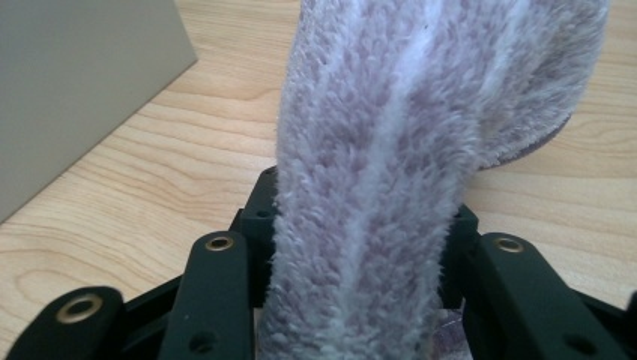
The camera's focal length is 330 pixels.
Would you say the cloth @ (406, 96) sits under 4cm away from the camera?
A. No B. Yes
A
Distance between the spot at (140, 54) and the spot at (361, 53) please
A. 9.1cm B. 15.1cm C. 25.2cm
B
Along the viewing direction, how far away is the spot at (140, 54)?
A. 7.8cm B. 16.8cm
B
